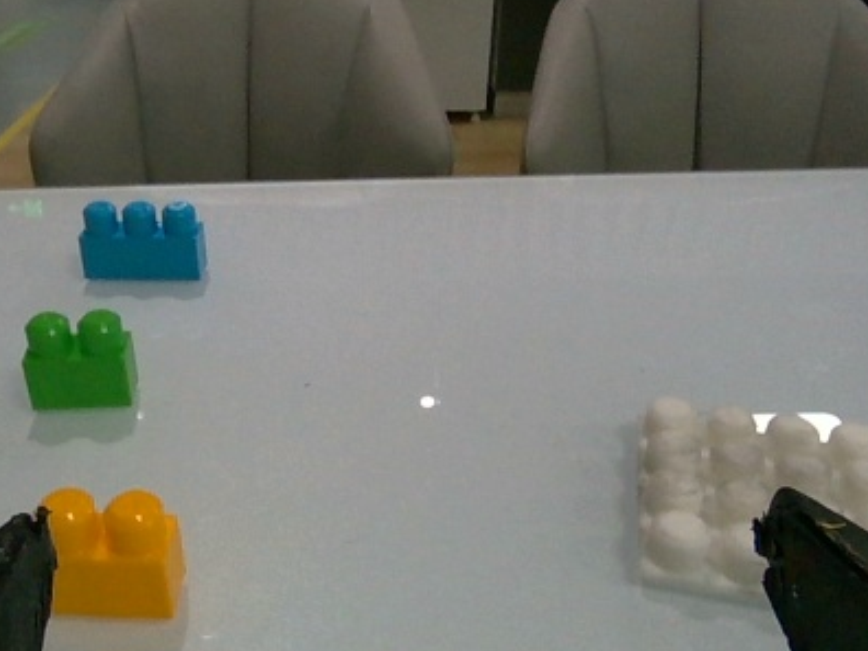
### Along the approach vector, what's the offset from the TCP to the yellow block at pixel (115, 551)? (in millimeters) A rough figure will do.
212

### How much should the hand move in the plane normal to the approach direction to point right at the yellow block at pixel (115, 551)? (in millimeters) A rough figure will do.
left by 94, down by 221

